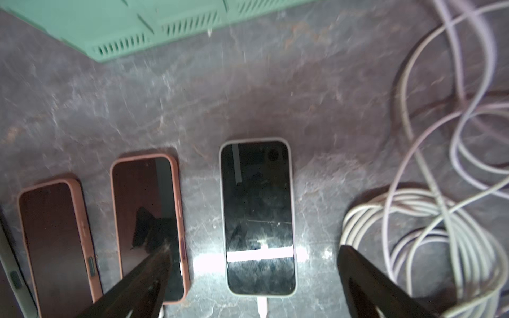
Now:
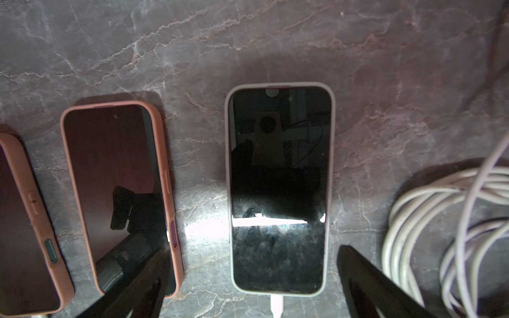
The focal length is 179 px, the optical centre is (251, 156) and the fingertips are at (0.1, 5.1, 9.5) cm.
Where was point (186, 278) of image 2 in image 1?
[192, 287]
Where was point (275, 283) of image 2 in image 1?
[259, 286]
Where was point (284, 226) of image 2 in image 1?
[263, 238]
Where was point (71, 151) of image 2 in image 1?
[115, 189]
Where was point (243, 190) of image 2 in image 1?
[233, 212]
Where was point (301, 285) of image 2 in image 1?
[279, 287]
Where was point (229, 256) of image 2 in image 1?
[224, 266]
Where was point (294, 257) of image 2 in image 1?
[272, 264]
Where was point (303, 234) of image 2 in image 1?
[277, 245]
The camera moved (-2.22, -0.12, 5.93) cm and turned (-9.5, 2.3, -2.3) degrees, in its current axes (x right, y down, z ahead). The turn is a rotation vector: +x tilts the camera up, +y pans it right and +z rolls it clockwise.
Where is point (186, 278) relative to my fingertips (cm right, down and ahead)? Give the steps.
Match in image 1: (192, 287)
Lens distortion: small
Corrected for the turn = (192, 287) rotated by (9.5, -2.3, 2.3) degrees = (186, 245)
Shift in y = 245 − 278 = -33 px
Pixels from centre = 245 − 156 = 89 px
Depth = (focal length × move down − pixels from centre × move ahead) / shift = (179 × (-0.12) − 89 × 5.93) / (-33) = (-21.48 − 527.77) / (-33) = -549.25 / (-33) = 16.6 cm
Right of the camera ≈ -6.0 cm
Down from the camera ≈ 10.6 cm
From the fingertips = (right, down, depth) − fingertips = (-6.0, 10.6, 16.6) − (0.1, 5.1, 9.5) = (-6.1, 5.5, 7.1) cm
Between the fingers? no
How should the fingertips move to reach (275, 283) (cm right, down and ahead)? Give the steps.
Match in image 1: (259, 286)
Lens distortion: small
Corrected for the turn = (259, 286) rotated by (9.5, -2.3, 2.3) degrees = (247, 245)
Shift in y = 245 − 283 = -38 px
Pixels from centre = 245 − 156 = 89 px
Depth = (focal length × move down − pixels from centre × move ahead) / shift = (179 × (-0.12) − 89 × 5.93) / (-38) = (-21.48 − 527.77) / (-38) = -549.25 / (-38) = 14.5 cm
Right of the camera ≈ 2.0 cm
Down from the camera ≈ 9.6 cm
From the fingertips = (right, down, depth) − fingertips = (2.0, 9.6, 14.5) − (0.1, 5.1, 9.5) = (1.9, 4.5, 5.0) cm
Between the fingers? no
